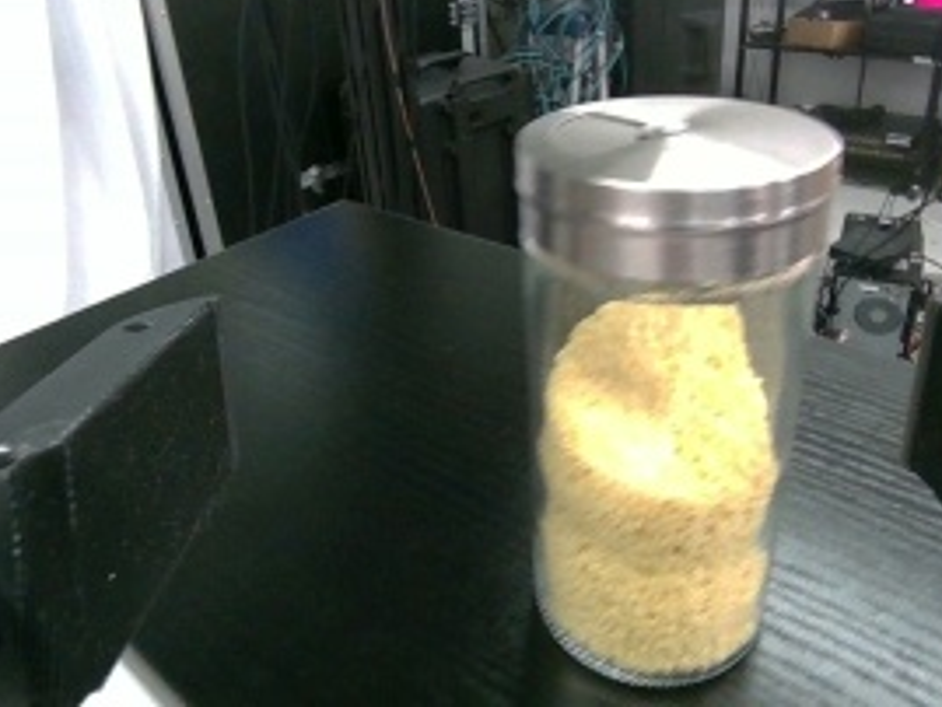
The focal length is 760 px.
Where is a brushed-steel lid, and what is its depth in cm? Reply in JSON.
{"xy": [674, 187], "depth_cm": 10.0}
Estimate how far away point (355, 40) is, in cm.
125.0
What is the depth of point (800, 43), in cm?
277.2
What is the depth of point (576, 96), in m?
2.232
